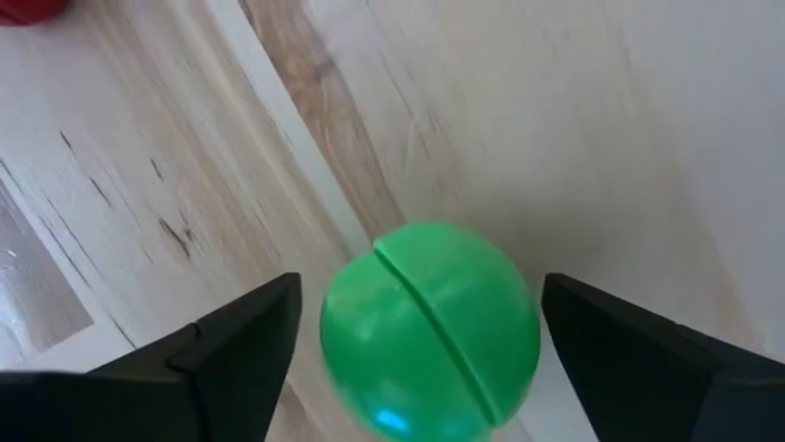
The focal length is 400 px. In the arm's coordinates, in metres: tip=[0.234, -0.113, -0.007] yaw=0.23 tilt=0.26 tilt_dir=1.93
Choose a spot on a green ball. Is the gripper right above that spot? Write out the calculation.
Green ball: pixel (428, 332)
Spot straight below the gripper: (432, 293)
Error right in the image ≈ -0.002 m
Error up in the image ≈ -0.001 m
Image right, in the arm's axes = (cos(yaw), sin(yaw)) = (cos(0.23), sin(0.23)) = (0.974, 0.228)
Image up, in the arm's axes = (-sin(yaw), cos(yaw)) = (-0.228, 0.974)
Move = error right × image right + error up × image up = -0.002 × (0.974, 0.228) + (-0.001) × (-0.228, 0.974) = (-0.002, -0.001) m
New position = tip + move = (0.234, -0.113) + (-0.002, -0.001) = (0.232, -0.114) m
Length of the move = √((-0.002)² + (-0.001)²) = 0.002 m
Lined up (within 0.02 m)? 0.002 < 0.02, so yes
